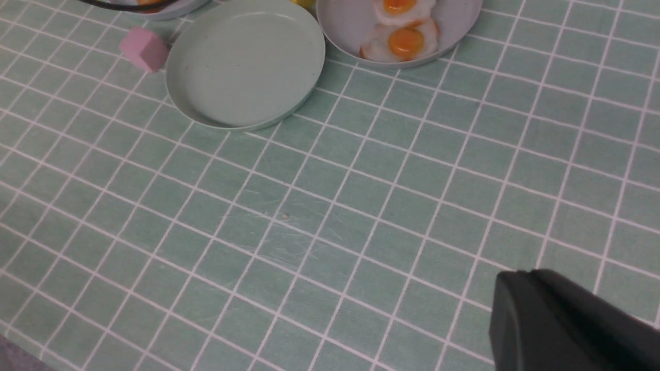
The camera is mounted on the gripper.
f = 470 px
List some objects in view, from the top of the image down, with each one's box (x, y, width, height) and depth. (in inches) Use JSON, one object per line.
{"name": "light green plate", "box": [166, 0, 159, 130], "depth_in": 21.8}
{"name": "fried egg", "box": [360, 18, 80, 44], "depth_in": 20.4}
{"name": "pink block", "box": [119, 27, 50, 45], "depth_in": 21.4}
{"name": "yellow object", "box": [388, 28, 36, 32], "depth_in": 20.4}

